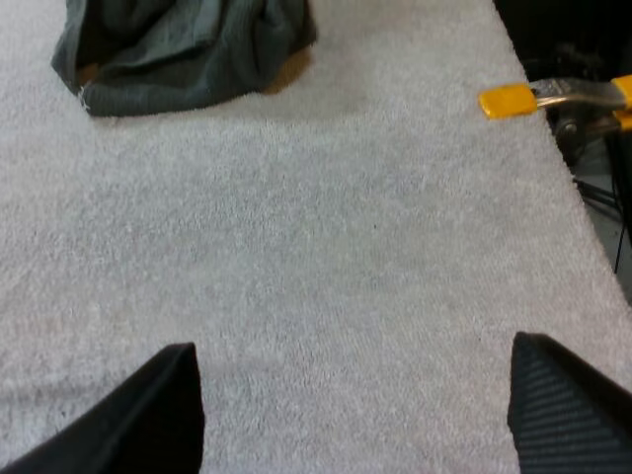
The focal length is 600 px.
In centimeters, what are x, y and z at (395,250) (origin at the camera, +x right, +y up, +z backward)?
(4.0, -0.2, -33.6)

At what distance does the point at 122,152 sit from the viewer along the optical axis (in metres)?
0.412

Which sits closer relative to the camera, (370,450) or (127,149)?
(370,450)

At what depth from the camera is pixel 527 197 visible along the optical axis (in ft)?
1.142

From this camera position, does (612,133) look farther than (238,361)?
Yes

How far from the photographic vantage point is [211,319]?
0.322 m

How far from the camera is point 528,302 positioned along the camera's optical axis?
0.309 meters

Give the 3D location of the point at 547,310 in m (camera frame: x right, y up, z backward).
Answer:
(0.113, -0.032, -0.305)

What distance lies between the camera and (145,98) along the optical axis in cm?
42.5

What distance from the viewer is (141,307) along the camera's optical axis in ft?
1.089

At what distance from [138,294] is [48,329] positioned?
50mm

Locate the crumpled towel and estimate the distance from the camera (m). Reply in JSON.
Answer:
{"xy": [178, 49], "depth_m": 0.412}

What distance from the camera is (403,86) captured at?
41.4cm

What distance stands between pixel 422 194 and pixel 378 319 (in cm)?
9.0

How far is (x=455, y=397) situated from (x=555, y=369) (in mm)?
193

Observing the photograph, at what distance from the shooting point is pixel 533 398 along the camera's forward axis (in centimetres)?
10.5

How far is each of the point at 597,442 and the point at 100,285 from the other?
0.309 m
